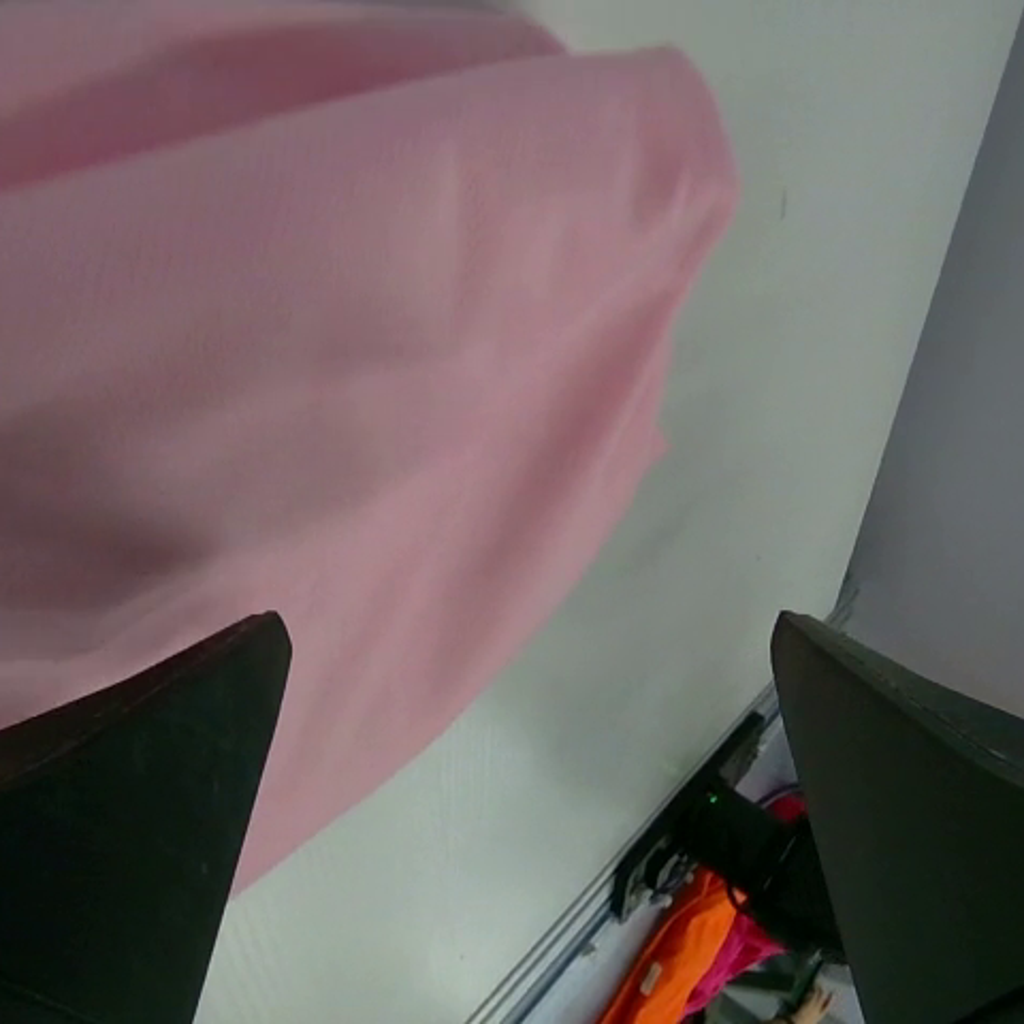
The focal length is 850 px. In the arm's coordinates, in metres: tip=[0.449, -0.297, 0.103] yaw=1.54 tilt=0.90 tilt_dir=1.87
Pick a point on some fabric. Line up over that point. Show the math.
Fabric: pixel (254, 308)
Going straight down, the gripper lands at: (207, 460)
Gap right in the picture ~ 0.000 m
Gap up in the picture ~ 0.045 m
Picture right, in the arm's axes = (cos(yaw), sin(yaw)) = (cos(1.54), sin(1.54)) = (0.031, 1.000)
Picture up, in the arm's axes = (-sin(yaw), cos(yaw)) = (-1.000, 0.031)
Move = gap right * picture right + gap up * picture up = 0.000 * (0.031, 1.000) + 0.045 * (-1.000, 0.031) = (-0.045, 0.001) m
Target = tip + move = (0.449, -0.297) + (-0.045, 0.001) = (0.404, -0.296) m
Length of the move = sqrt((-0.045)**2 + 0.001**2) = 0.045 m
Lined up to begin with (within 0.02 m)? 0.045 >= 0.02, so no
